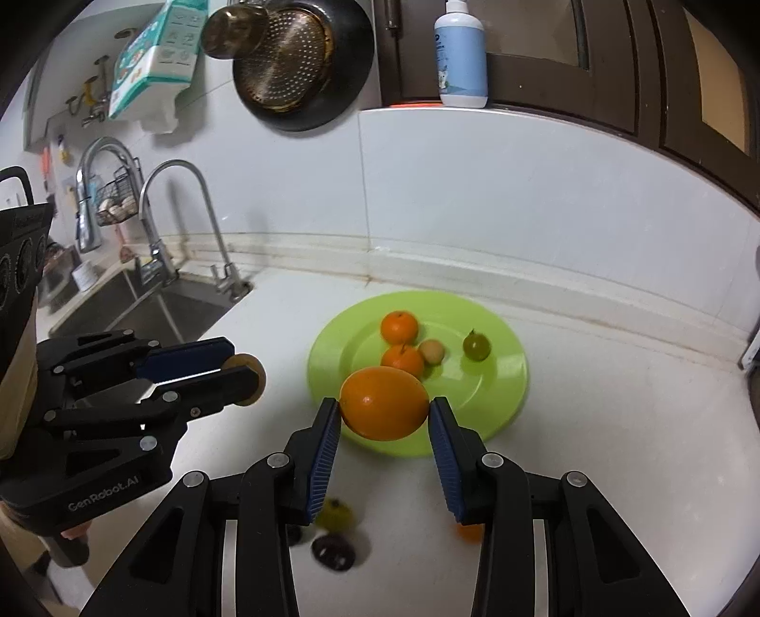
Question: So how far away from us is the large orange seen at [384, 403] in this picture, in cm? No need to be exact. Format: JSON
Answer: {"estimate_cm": 11}

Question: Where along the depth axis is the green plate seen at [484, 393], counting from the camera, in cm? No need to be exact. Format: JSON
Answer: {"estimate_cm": 26}

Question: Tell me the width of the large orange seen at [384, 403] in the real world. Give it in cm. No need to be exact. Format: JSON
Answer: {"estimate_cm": 4}

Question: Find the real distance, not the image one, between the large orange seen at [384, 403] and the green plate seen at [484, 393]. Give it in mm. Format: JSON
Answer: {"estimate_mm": 177}

